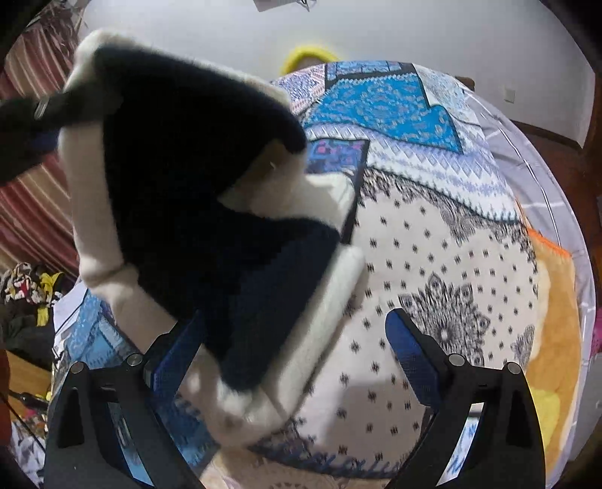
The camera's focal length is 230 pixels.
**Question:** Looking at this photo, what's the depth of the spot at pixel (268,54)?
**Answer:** Estimated at 101.0 centimetres.

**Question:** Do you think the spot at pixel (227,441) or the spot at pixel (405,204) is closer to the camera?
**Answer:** It's the spot at pixel (227,441).

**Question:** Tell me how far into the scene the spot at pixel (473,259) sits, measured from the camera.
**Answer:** Depth: 17.6 centimetres.

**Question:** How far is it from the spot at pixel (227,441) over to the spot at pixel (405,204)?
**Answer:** They're about 23.4 centimetres apart.

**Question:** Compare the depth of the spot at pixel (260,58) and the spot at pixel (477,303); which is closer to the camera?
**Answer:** The spot at pixel (477,303).

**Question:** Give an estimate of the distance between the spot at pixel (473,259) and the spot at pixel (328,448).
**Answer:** My estimate is 20.2 centimetres.

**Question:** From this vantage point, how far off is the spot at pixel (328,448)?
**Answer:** Maybe 9.6 centimetres.

